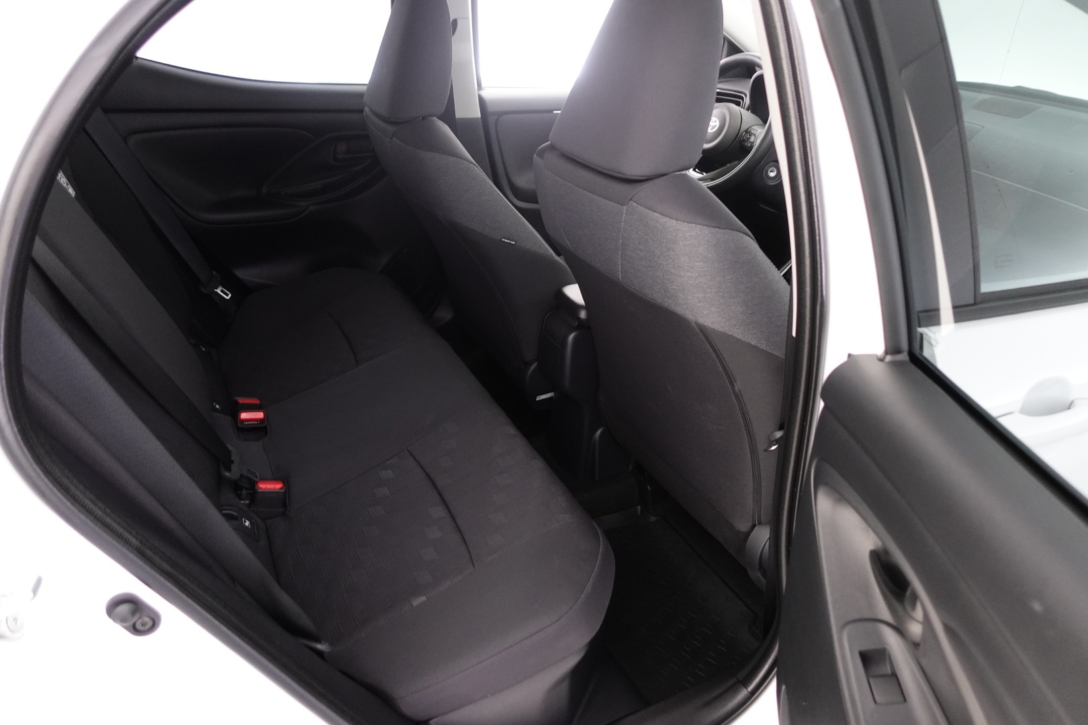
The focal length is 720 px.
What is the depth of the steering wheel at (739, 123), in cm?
191.4
